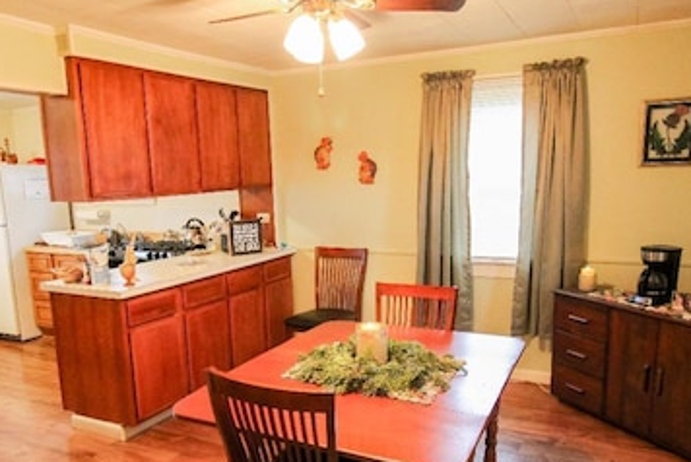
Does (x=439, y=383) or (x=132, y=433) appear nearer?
(x=439, y=383)

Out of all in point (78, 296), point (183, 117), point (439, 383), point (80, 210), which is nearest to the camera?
point (439, 383)

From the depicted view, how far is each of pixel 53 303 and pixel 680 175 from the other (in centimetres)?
396

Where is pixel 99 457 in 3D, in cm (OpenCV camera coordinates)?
(-141, 129, 305)

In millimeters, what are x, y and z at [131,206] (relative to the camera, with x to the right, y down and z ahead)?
(-2086, -217, 5474)

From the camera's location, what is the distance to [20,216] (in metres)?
5.35

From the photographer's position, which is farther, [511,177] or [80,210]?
[80,210]

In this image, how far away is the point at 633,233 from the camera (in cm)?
375

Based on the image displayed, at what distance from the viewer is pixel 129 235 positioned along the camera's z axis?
5.25 metres

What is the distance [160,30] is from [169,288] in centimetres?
150

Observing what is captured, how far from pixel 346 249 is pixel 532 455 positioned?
6.66ft

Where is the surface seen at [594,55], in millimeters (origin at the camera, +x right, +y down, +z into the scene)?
(1580, -1094, 3798)

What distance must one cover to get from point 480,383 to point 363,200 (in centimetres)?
268

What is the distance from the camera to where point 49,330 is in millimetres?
5468

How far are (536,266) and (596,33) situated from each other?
150 cm

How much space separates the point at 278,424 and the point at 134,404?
1.93 metres

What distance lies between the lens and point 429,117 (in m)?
4.18

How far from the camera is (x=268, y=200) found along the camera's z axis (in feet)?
16.2

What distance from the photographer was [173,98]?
3.93 meters

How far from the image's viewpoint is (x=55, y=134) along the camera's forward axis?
11.1ft

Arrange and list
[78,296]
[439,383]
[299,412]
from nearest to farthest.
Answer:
[299,412]
[439,383]
[78,296]

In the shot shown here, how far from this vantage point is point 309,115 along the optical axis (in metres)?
4.79

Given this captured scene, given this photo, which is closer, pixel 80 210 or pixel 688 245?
pixel 688 245
